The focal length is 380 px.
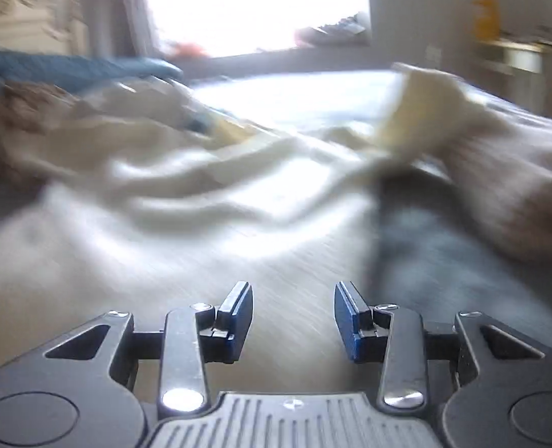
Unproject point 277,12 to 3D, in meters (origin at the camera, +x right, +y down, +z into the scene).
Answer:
(-0.006, -1.602, 2.557)

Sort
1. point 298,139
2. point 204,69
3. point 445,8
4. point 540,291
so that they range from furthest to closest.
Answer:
point 204,69, point 445,8, point 298,139, point 540,291

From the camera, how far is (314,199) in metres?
0.354

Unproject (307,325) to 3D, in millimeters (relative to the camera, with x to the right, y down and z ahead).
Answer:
(18, 60, 219)

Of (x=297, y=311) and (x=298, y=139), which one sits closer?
(x=297, y=311)

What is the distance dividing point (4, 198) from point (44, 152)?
0.120 m

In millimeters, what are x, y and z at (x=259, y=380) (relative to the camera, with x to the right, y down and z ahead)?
(-10, 84, 190)

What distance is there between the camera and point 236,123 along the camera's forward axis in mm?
616

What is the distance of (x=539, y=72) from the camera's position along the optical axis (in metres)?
1.257

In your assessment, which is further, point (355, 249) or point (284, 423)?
point (355, 249)

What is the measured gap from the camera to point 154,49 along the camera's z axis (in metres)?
2.213

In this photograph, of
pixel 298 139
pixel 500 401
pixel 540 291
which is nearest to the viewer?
pixel 500 401

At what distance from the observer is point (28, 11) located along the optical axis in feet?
4.650

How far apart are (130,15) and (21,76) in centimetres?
126.9

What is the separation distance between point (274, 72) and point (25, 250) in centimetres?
219.5

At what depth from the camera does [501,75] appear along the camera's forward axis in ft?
5.346

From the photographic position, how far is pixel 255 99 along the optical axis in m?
1.072

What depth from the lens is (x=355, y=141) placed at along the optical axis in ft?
1.582

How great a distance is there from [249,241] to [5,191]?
1.808 feet

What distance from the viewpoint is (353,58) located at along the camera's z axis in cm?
212.4

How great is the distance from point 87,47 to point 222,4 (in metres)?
1.097

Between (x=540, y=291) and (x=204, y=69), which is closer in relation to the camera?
(x=540, y=291)

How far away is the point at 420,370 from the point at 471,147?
0.318m
